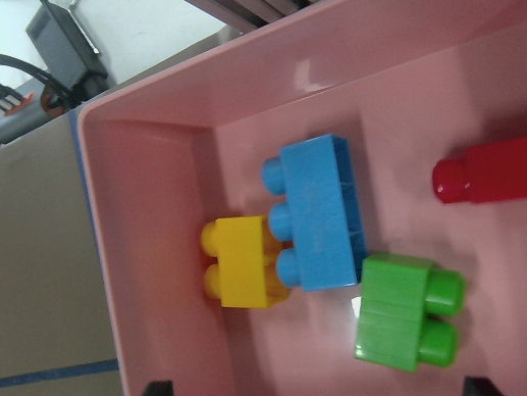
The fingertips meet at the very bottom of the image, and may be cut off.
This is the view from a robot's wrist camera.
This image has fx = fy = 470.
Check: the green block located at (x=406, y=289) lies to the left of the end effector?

no

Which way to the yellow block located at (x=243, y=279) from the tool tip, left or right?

left

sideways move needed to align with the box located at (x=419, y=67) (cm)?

right 7 centimetres

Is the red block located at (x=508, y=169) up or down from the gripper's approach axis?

up

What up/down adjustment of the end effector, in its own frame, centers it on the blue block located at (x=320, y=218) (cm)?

up 4 centimetres

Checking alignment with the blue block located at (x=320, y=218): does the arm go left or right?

right

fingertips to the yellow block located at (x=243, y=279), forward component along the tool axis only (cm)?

around 17 centimetres

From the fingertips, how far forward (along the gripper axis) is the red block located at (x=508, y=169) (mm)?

around 109 millimetres

